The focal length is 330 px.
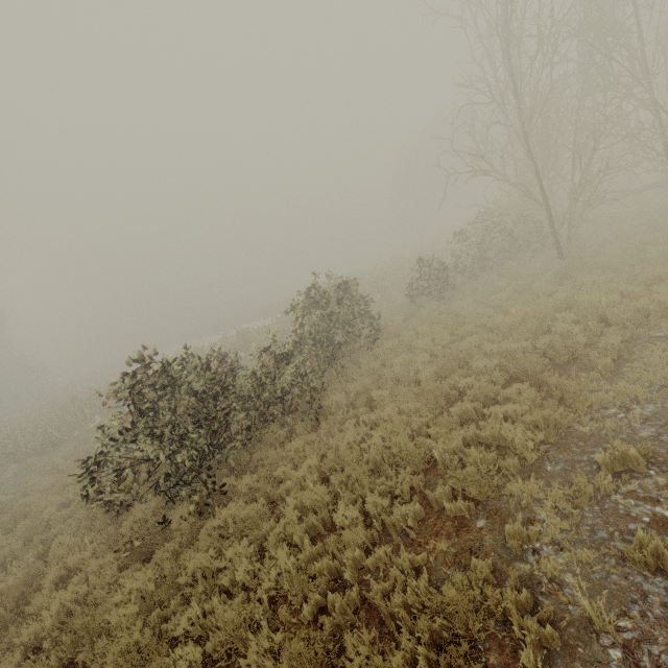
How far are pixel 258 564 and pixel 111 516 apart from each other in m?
5.50

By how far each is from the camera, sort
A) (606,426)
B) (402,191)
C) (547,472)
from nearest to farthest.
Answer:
1. (547,472)
2. (606,426)
3. (402,191)

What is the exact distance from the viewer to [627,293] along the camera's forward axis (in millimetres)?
8945

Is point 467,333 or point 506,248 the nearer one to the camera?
point 467,333

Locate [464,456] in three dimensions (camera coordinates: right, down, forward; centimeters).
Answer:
(221, 207, 564)

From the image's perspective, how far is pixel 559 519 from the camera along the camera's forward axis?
4.12 meters

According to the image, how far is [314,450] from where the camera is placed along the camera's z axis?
24.8 feet

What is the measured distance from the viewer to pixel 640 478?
14.5ft

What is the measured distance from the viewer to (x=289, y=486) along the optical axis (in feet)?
21.8

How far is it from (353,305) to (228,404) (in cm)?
592

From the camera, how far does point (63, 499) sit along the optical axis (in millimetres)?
10555

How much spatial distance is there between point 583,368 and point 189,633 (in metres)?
8.42

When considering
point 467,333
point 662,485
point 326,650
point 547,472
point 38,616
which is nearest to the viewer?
point 326,650

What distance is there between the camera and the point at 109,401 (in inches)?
253

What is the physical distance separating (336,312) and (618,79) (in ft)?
45.4

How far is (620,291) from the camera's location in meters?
9.78

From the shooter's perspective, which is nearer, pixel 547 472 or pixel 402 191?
pixel 547 472

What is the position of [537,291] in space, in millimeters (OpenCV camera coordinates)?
(7023, -1462, 11555)

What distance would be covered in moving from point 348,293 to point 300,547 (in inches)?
352

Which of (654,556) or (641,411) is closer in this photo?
(654,556)
